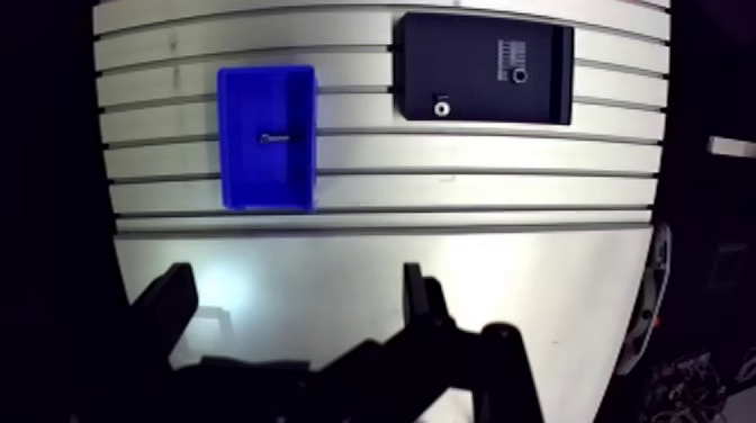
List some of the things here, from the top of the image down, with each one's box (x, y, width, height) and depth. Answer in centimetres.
blue plastic bin: [217, 65, 100, 147], 49.4 cm
black round nut: [511, 68, 18, 15], 48.0 cm

